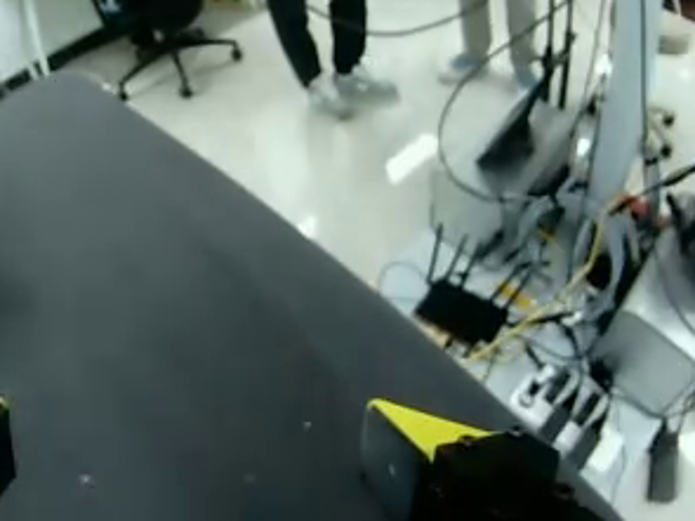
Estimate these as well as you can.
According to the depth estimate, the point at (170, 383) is 36.3 centimetres from the camera.
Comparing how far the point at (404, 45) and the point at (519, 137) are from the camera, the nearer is the point at (519, 137).
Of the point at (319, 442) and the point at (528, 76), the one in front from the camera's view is the point at (319, 442).
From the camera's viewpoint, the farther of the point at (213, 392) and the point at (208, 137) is the point at (208, 137).
